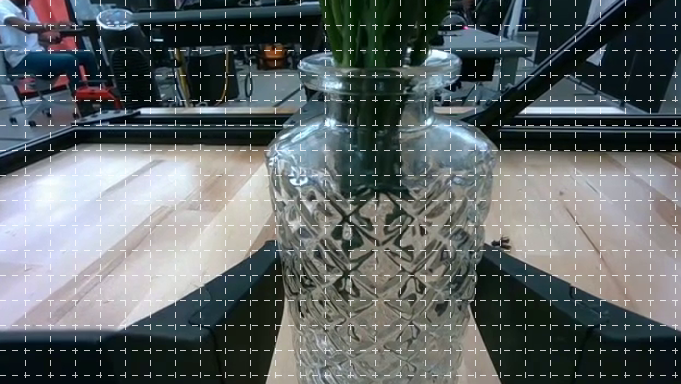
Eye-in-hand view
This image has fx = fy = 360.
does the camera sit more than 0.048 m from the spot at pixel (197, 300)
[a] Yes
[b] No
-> a
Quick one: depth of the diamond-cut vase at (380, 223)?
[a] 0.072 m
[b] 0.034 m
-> a
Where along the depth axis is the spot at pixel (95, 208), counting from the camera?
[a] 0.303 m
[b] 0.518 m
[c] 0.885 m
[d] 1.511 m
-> a
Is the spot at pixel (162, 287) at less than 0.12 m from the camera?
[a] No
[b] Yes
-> a
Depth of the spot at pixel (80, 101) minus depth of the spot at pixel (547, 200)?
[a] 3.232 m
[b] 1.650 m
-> a
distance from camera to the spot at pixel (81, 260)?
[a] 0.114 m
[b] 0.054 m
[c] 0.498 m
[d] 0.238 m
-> d
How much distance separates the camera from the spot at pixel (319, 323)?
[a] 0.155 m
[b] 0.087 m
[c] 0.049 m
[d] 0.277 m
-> b
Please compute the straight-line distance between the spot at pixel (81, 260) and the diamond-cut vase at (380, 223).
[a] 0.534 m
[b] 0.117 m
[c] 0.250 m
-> c
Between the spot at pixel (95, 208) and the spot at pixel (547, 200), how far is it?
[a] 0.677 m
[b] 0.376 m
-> b
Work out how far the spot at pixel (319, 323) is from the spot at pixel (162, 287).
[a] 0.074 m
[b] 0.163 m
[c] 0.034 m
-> b
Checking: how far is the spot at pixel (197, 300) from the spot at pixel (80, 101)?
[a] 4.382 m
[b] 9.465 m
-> a
